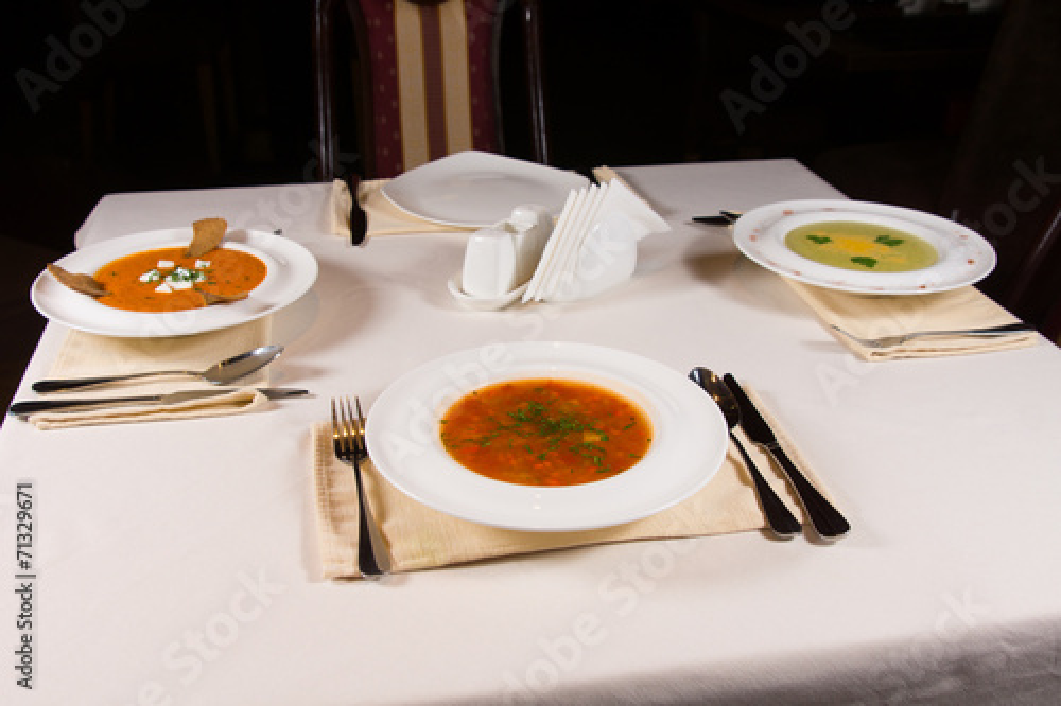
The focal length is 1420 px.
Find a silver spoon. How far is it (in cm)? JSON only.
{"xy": [211, 374], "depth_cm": 116.7}
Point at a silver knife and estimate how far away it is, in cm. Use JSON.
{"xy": [136, 399], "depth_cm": 112.9}
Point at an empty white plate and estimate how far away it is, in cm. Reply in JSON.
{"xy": [478, 189], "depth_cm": 157.8}
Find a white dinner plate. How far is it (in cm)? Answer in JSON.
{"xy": [548, 507], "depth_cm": 96.8}
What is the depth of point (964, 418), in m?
1.142
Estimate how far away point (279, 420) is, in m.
1.132
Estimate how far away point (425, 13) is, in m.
1.929
